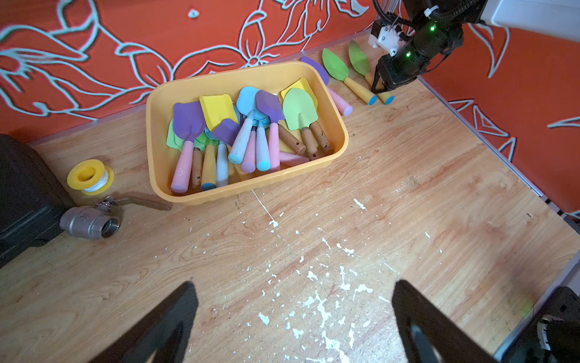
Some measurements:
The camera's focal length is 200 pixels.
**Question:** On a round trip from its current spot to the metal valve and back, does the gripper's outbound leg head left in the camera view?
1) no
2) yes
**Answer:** 2) yes

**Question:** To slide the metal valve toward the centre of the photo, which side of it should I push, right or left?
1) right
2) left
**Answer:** 2) left

